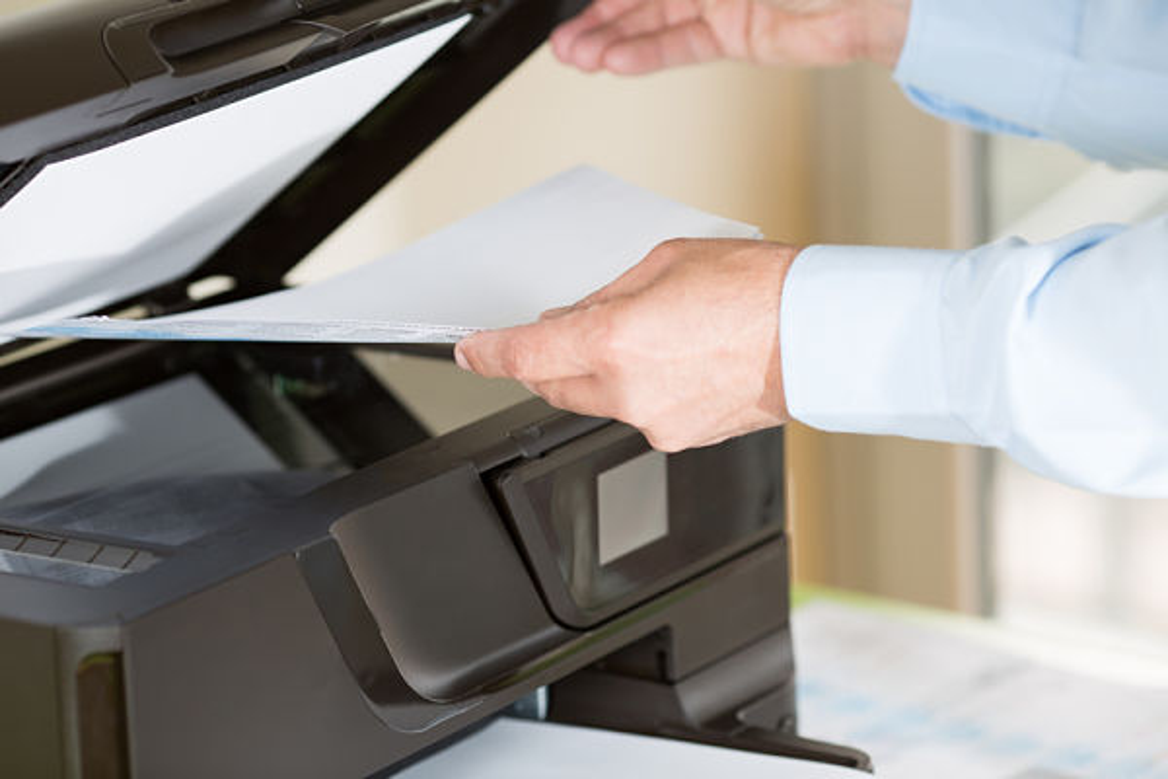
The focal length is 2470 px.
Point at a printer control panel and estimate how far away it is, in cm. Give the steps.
Location: (635, 517)
Edge pixels: (518, 536), (775, 489)
Size in pixels = sqrt((775 - 518)^2 + (536 - 489)^2) = 261 px
True size ≈ 12.0 cm
Distance = focal length * true size / size in pixels = 2470 * 12.0 / 261 = 113.6 cm
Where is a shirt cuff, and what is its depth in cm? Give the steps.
Location: (869, 341)
Edge pixels: (830, 246), (904, 435)
Size in pixels = sqrt((904 - 830)^2 + (435 - 246)^2) = 203 px
True size ≈ 8.5 cm
Distance = focal length * true size / size in pixels = 2470 * 8.5 / 203 = 103.4 cm
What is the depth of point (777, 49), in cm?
142.6
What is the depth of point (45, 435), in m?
1.202
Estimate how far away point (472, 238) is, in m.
1.195
